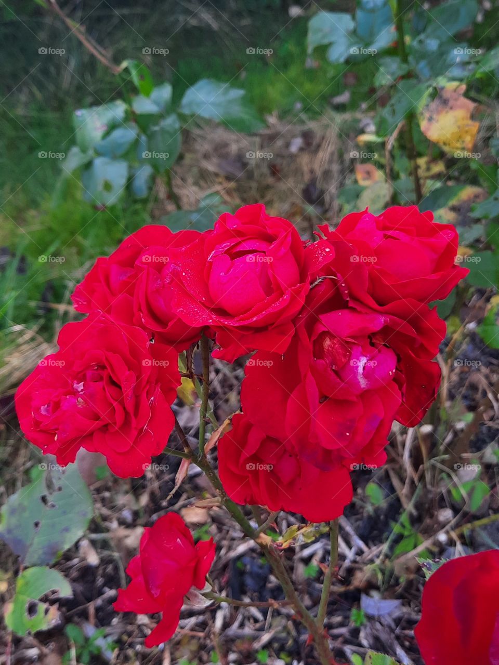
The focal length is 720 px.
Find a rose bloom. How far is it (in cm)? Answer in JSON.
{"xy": [102, 396], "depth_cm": 27.8}
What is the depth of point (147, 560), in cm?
32.7
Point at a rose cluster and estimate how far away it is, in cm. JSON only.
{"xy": [265, 307], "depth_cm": 26.1}
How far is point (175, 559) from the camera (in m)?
0.328
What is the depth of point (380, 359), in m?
0.264
